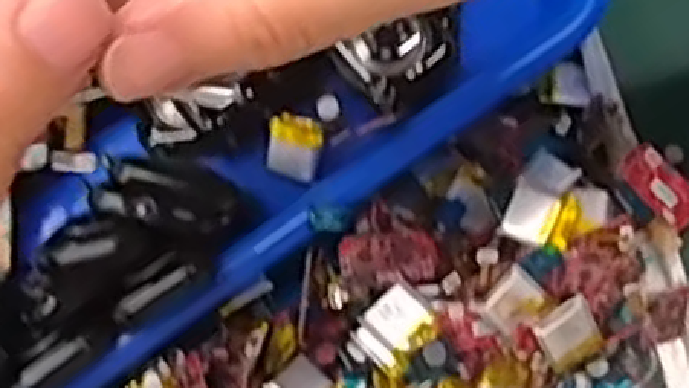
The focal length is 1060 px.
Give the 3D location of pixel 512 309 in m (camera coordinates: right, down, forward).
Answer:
(0.051, 0.035, 0.315)

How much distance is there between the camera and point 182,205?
1.061 ft

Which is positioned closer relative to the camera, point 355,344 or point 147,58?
point 147,58

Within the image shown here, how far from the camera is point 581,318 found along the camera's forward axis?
317 mm

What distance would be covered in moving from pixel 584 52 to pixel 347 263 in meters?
0.120

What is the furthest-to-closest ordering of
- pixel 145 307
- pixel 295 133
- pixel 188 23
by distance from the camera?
pixel 295 133
pixel 145 307
pixel 188 23

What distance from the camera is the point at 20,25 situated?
0.149 meters

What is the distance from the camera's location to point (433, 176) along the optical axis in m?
0.352

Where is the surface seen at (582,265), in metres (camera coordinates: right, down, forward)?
(0.075, 0.022, 0.327)

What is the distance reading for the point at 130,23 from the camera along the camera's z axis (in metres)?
0.160

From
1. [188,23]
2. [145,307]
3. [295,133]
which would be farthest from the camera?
[295,133]

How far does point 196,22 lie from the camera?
161mm

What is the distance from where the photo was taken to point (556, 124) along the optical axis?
35.9cm

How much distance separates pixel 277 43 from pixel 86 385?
0.191 metres

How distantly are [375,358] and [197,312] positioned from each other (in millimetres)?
56

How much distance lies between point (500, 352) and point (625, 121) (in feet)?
0.321

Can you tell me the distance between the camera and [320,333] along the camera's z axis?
335mm

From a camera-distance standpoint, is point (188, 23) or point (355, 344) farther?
point (355, 344)

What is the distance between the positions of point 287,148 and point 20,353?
0.106 metres

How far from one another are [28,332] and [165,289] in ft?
0.146

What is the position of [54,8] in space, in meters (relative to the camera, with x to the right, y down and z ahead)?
(-0.041, -0.026, 0.151)

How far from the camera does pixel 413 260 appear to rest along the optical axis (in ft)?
1.066
